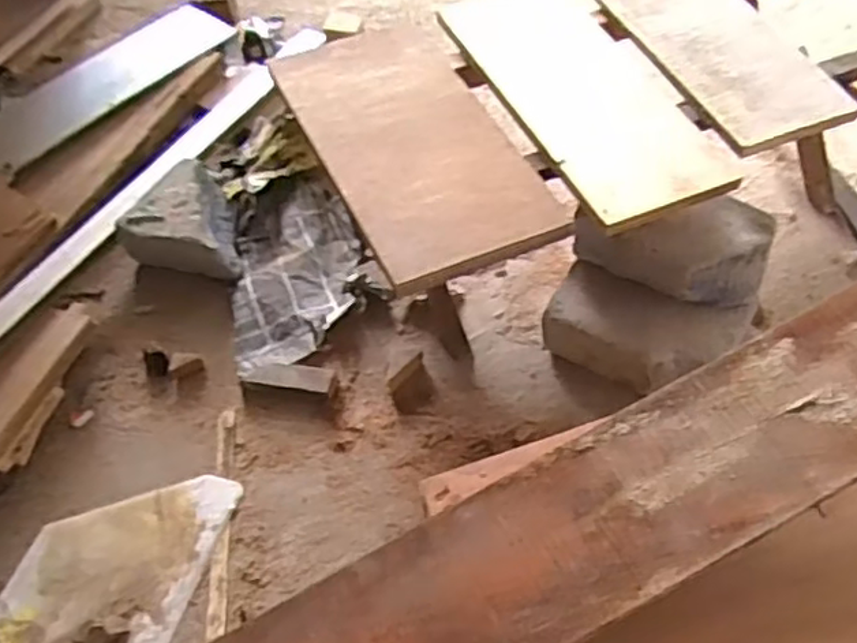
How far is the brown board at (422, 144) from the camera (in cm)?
79.8
